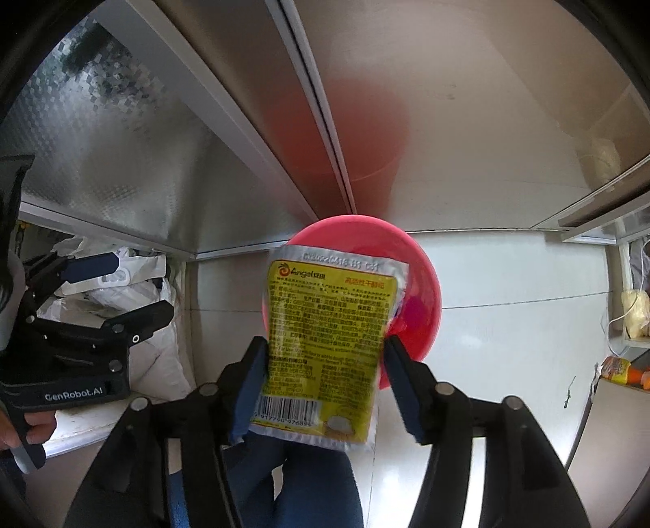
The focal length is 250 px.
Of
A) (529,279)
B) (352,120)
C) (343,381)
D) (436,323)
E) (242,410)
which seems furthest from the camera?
(529,279)

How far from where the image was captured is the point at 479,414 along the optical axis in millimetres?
63

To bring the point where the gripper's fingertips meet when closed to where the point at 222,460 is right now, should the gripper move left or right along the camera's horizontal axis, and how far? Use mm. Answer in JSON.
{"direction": "left", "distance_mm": 29}

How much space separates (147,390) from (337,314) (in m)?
0.521

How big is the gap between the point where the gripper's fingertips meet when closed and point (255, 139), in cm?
14.7

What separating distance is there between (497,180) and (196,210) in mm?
377

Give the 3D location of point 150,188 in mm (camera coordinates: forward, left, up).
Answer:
(207, 190, 96)

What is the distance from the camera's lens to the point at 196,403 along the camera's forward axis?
2.59 inches

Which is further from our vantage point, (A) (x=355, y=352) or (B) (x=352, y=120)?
(B) (x=352, y=120)

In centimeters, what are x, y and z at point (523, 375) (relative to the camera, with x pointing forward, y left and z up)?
(40.8, -45.7, -22.7)

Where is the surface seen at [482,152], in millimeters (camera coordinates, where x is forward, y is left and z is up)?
(177, -144, 116)

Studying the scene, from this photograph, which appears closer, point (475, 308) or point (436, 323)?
point (436, 323)

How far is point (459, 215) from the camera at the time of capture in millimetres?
348

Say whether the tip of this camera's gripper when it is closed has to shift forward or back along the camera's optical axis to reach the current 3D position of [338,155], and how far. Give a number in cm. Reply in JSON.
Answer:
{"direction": "forward", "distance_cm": 7.1}

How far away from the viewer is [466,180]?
0.236 metres

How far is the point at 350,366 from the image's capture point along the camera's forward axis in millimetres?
106

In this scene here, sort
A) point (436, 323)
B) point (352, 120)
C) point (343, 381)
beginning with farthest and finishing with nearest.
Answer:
point (436, 323), point (352, 120), point (343, 381)

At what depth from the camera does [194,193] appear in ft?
0.784

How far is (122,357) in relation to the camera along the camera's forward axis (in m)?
0.079

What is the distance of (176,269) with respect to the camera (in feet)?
1.604

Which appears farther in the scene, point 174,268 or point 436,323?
point 174,268

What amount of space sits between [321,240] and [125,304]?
1.372 feet

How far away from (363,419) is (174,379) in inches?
19.01

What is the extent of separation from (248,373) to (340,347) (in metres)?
0.042

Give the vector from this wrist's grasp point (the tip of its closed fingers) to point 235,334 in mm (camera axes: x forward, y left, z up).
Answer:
(406, 212, -96)

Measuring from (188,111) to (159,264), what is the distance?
0.397m

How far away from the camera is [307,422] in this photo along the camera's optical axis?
0.340ft
